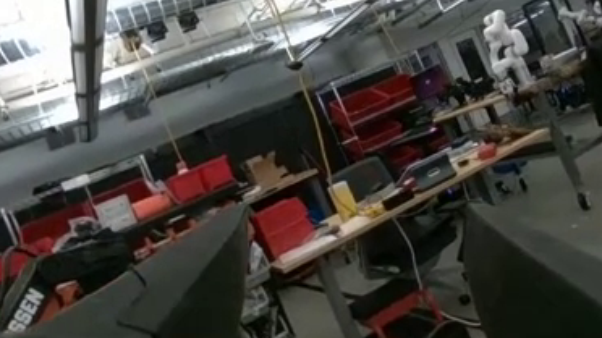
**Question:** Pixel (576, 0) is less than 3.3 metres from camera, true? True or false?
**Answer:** False

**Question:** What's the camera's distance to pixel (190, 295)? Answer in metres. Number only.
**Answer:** 0.07

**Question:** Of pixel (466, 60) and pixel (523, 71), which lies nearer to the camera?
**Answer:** pixel (523, 71)

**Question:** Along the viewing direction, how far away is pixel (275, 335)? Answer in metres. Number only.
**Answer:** 2.49

